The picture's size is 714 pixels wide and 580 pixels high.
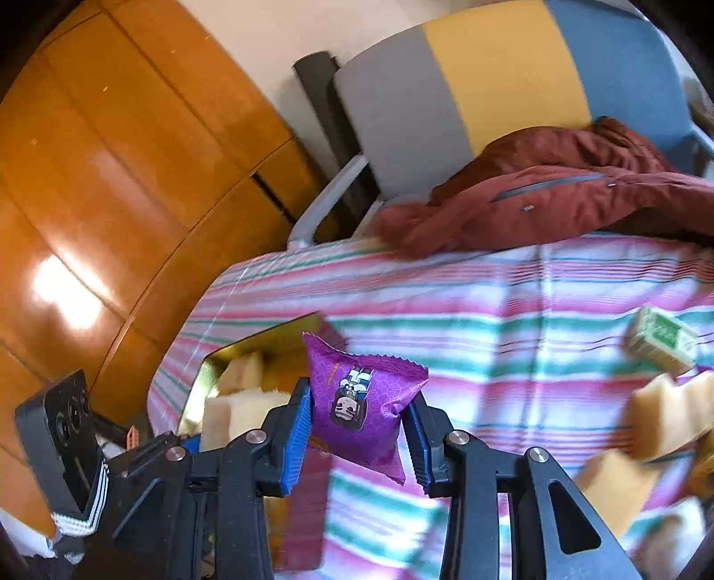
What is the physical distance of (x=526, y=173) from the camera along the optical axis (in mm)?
224

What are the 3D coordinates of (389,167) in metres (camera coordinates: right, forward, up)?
(0.115, 0.843, 0.500)

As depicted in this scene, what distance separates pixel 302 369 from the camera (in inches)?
13.48

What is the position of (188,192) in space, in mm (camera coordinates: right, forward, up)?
(-645, 846, 467)

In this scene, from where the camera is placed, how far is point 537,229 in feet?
0.78

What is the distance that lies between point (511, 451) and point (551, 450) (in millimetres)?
33

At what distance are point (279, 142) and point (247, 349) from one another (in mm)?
1172

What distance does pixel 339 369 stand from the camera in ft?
0.38

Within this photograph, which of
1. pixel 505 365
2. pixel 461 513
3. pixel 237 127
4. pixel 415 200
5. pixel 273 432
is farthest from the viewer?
pixel 237 127

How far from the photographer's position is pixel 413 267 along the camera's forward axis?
1.132 ft

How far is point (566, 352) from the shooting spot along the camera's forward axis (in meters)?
0.18

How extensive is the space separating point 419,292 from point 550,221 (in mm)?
174

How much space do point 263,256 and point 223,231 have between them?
1.471 feet

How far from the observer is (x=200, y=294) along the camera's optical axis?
932 mm

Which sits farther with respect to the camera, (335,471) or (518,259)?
(518,259)

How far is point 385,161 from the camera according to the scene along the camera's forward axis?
834mm

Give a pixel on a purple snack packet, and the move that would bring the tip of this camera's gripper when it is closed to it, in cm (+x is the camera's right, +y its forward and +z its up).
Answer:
[364,402], offset (0.2, -2.3, 0.1)

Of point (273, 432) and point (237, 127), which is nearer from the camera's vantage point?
point (273, 432)
